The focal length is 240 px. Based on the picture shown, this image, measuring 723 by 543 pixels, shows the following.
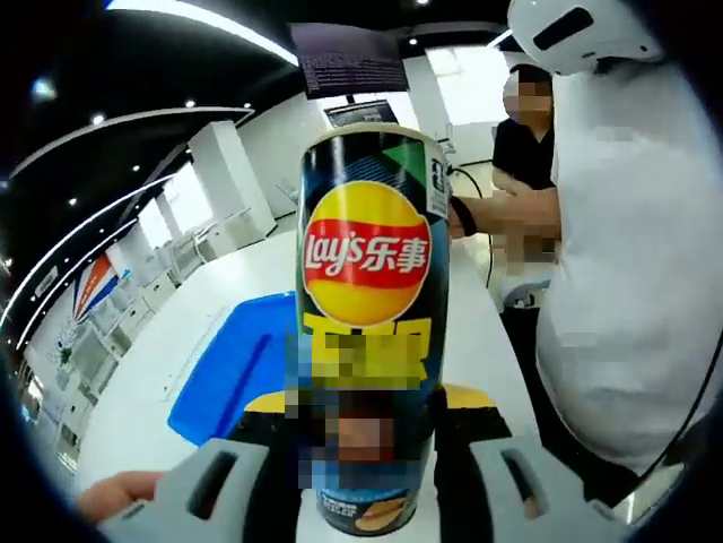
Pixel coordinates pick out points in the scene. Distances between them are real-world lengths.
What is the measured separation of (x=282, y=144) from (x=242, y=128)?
3.613ft

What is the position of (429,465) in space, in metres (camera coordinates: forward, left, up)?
(0.146, -0.051, -0.157)

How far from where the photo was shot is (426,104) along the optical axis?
10.732ft

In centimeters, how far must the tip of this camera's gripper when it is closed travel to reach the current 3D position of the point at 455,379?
13.5

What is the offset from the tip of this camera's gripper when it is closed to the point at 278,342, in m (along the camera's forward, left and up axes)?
(0.217, 0.137, -0.053)

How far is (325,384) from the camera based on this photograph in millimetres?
72

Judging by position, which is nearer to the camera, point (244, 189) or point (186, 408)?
point (186, 408)

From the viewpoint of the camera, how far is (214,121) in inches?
114.23

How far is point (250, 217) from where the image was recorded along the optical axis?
362.1 centimetres

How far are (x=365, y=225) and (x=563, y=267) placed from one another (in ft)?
0.94

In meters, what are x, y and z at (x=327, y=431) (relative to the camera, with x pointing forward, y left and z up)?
(0.069, 0.014, -0.054)

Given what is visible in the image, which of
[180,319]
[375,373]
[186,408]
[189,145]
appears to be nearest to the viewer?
[375,373]

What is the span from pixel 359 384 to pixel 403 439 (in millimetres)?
30

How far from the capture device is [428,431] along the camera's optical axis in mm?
80

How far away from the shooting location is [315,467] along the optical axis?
6.6 cm

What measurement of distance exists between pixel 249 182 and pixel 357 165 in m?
4.54

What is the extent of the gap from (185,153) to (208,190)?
154.6cm

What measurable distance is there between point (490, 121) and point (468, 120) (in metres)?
0.47

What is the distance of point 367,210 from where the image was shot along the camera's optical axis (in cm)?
7.0

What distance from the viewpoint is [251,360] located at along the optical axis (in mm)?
315

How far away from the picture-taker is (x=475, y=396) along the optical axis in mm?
84

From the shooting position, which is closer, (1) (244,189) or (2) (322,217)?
(2) (322,217)

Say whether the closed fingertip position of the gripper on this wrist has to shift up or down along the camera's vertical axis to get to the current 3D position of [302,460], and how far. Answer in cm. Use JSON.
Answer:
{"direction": "down", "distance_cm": 2.0}

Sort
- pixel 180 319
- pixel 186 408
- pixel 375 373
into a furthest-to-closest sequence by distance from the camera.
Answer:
pixel 180 319 → pixel 186 408 → pixel 375 373

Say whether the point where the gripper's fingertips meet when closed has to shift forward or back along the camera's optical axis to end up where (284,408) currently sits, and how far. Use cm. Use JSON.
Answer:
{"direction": "back", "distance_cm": 4.6}

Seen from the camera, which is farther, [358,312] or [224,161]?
[224,161]

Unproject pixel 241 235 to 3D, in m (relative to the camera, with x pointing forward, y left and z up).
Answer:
(3.295, 1.981, 0.613)
